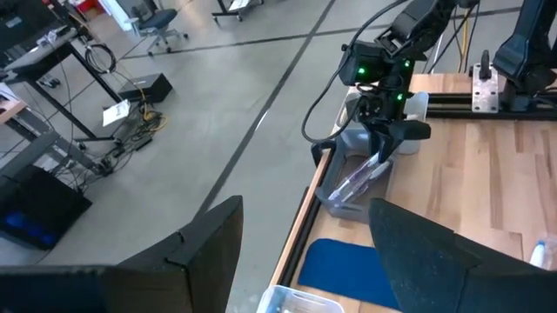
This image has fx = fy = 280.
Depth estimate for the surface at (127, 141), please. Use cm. About 289.3cm.
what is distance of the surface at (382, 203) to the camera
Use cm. About 9.7cm.
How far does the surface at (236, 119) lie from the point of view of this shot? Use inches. About 101.4in.
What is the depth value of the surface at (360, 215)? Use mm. About 565mm.
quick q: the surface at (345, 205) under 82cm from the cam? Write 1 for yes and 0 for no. 1
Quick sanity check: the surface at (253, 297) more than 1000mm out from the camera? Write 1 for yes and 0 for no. 1
